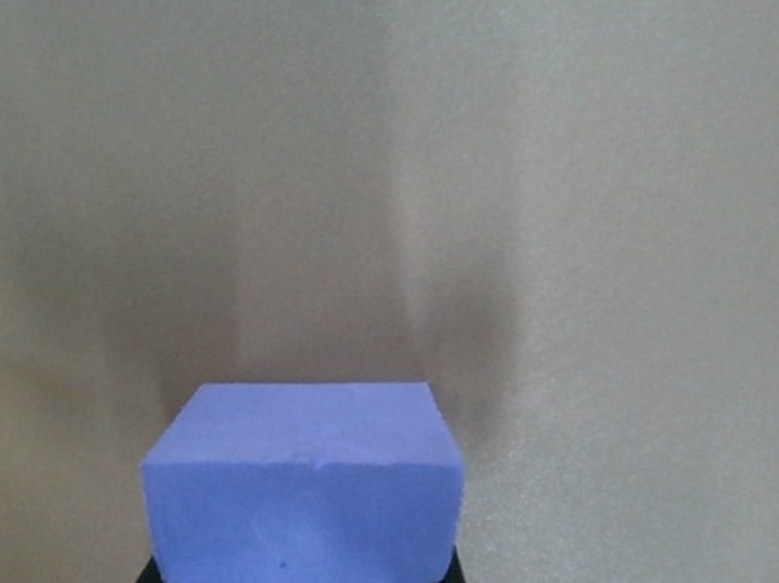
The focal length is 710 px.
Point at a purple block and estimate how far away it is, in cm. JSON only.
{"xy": [305, 500], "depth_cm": 12.8}
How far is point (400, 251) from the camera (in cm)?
18.2
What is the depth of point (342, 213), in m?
0.18
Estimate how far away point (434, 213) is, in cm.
18.0
